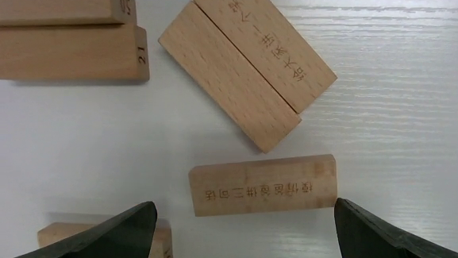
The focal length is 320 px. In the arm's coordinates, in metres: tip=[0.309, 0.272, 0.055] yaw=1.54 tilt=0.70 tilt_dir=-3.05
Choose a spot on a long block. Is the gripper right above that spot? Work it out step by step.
Long block: at (85, 52)
Where the gripper would land: (248, 201)
Error right in the image ≈ -0.078 m
Error up in the image ≈ 0.076 m
Image right, in the arm's axes = (cos(yaw), sin(yaw)) = (cos(1.54), sin(1.54)) = (0.031, 1.000)
Image up, in the arm's axes = (-sin(yaw), cos(yaw)) = (-1.000, 0.031)
Move = error right · image right + error up · image up = -0.078 · (0.031, 1.000) + 0.076 · (-1.000, 0.031) = (-0.078, -0.076) m
Goal = tip + move = (0.309, 0.272) + (-0.078, -0.076) = (0.231, 0.196) m
Distance to move = √((-0.078)² + (-0.076)²) = 0.109 m
Lined up (within 0.02 m)? 0.109 ≥ 0.02, so no
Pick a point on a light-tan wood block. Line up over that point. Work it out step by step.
Light-tan wood block: at (193, 39)
Where the gripper would land: (248, 201)
Error right in the image ≈ -0.023 m
Error up in the image ≈ 0.079 m
Image right, in the arm's axes = (cos(yaw), sin(yaw)) = (cos(1.54), sin(1.54)) = (0.031, 1.000)
Image up, in the arm's axes = (-sin(yaw), cos(yaw)) = (-1.000, 0.031)
Move = error right · image right + error up · image up = -0.023 · (0.031, 1.000) + 0.079 · (-1.000, 0.031) = (-0.080, -0.021) m
Goal = tip + move = (0.309, 0.272) + (-0.080, -0.021) = (0.229, 0.251) m
Distance to move = √((-0.080)² + (-0.021)²) = 0.083 m
Already lined up (within 0.02 m)? 0.083 ≥ 0.02, so no
